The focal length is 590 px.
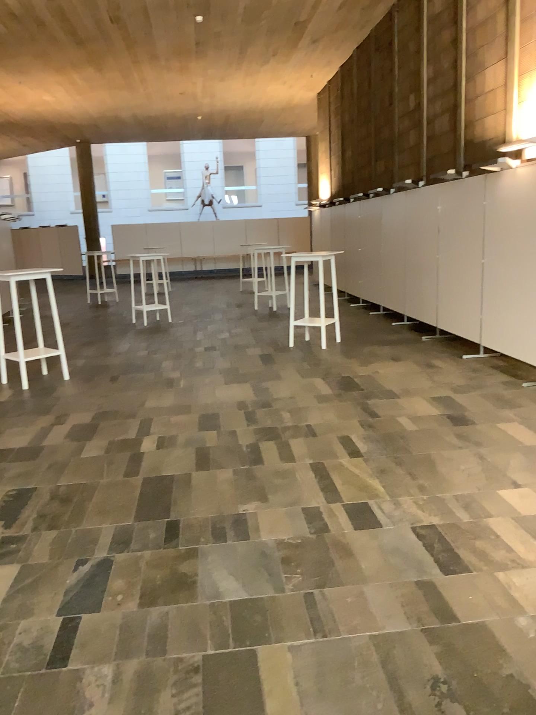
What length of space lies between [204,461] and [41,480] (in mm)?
1013

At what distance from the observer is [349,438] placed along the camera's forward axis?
13.8 ft

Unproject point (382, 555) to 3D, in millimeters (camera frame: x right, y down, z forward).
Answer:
(525, 936, 2699)

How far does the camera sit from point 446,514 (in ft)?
10.0

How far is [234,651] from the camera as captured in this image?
6.97 feet

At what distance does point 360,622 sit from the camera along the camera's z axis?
225 centimetres

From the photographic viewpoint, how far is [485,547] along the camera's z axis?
2.73 metres

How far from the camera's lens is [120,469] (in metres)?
3.82

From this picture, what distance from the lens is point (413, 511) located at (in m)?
3.11

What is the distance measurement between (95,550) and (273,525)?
88 cm

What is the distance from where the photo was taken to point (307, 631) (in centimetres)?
221

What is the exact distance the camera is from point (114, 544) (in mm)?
2902

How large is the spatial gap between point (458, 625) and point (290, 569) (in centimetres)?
73

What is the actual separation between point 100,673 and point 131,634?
8.0 inches

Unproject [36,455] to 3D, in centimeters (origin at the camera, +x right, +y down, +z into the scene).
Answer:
(-160, 73, 412)

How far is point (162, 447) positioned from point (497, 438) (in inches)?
90.9

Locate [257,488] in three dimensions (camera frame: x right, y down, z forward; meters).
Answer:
(-0.06, 0.81, 3.46)
